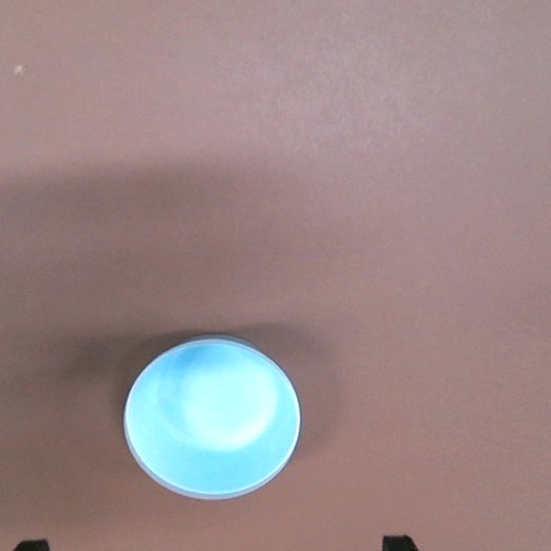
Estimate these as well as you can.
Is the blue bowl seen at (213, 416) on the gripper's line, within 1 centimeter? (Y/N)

N

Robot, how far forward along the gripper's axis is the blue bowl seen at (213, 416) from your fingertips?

Approx. 26 centimeters.

